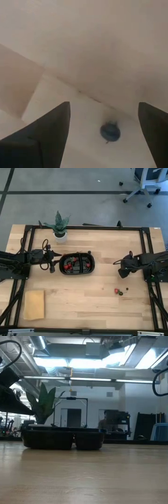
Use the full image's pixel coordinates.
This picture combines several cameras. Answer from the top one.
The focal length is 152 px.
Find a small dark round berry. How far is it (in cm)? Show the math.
Position in the image: (109, 132)
Opposite edges: (106, 121), (113, 141)
Size in pixels = √((113 − 106)² + (141 − 121)²) = 21 px
True size ≈ 1.7 cm
Distance = focal length × true size / size in pixels = 152 × 1.7 / 21 = 12.3 cm
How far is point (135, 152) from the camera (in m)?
0.123
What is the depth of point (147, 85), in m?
0.114
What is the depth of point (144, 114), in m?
0.094
